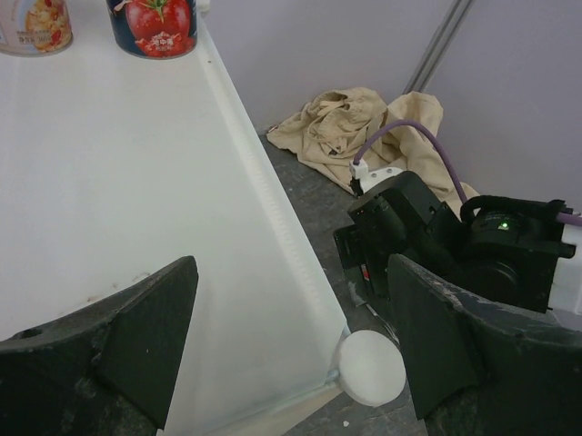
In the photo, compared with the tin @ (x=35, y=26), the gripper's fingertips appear lower.
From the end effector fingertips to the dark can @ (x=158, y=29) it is 24.9 cm.
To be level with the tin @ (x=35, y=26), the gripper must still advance 19.7 cm.
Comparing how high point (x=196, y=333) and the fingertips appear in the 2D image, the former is lower.
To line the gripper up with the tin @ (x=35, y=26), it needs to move 19.1 cm left.
